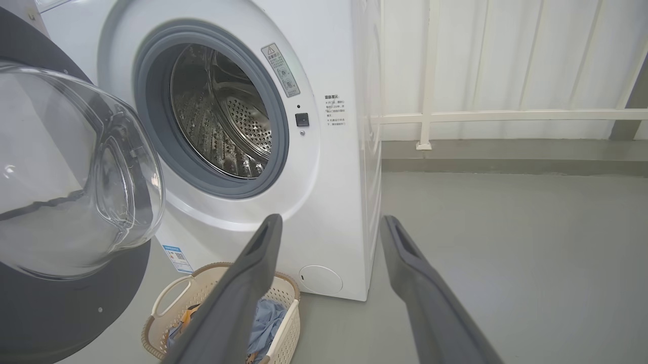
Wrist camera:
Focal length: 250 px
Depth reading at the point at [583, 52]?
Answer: 89.0 cm
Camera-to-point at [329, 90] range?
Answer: 37.3 cm
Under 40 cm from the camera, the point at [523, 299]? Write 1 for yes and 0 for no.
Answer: 0
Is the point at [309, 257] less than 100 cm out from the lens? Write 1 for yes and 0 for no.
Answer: 1
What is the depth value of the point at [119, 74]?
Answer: 48.7 cm
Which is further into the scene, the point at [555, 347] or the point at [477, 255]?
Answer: the point at [477, 255]
